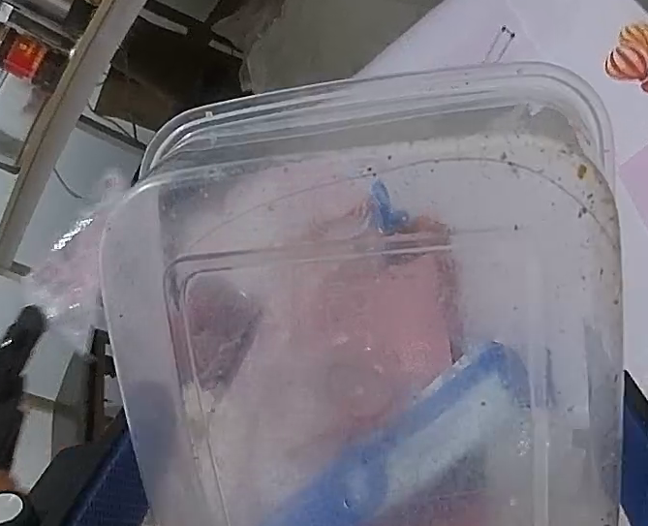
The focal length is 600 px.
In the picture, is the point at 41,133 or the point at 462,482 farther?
the point at 41,133

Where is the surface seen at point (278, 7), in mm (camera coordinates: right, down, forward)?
(-110, -563, 1231)

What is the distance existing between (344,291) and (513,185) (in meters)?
0.028

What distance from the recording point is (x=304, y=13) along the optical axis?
119.8cm

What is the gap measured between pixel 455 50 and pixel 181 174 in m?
0.402

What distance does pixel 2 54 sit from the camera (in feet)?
2.420

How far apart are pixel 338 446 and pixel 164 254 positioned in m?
0.039

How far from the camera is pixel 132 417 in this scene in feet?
0.304

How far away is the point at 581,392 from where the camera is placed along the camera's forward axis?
0.080m

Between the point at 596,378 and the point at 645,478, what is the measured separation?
0.022 metres

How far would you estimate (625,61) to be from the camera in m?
0.294

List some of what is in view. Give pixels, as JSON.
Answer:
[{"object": "dirty clear plastic food container", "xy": [376, 394]}]

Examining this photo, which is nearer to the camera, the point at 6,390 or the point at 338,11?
the point at 6,390

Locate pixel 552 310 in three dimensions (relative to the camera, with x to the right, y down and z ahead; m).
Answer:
(0.032, 0.007, 0.079)

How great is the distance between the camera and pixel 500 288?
80 millimetres

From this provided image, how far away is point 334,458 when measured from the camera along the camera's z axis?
8.8cm

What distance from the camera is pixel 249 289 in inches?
3.39
